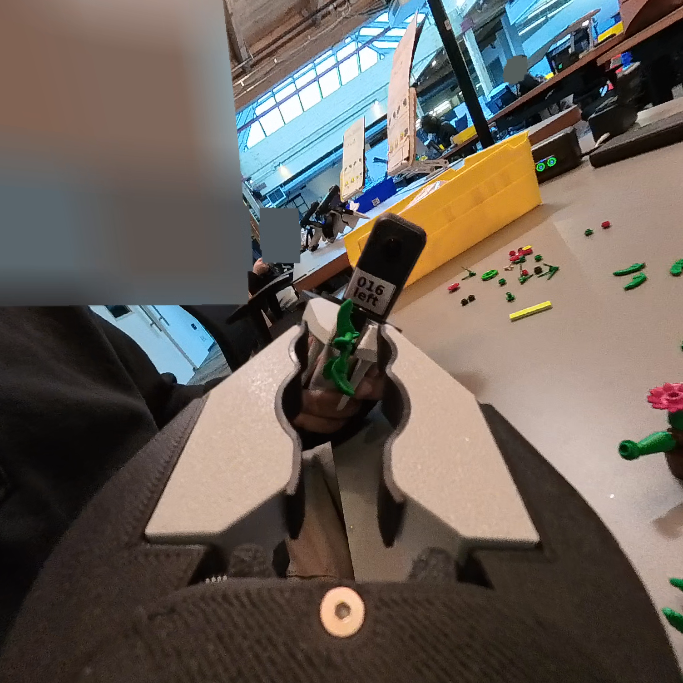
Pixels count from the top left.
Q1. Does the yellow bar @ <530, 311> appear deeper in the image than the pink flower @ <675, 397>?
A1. Yes

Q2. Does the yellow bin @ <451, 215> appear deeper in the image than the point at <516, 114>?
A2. No

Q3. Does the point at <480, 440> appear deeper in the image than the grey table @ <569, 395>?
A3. No

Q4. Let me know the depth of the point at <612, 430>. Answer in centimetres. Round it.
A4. ~17 cm

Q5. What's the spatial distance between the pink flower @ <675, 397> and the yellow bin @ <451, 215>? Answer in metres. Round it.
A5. ~0.46 m

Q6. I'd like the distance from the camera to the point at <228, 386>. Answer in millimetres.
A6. ~98 mm

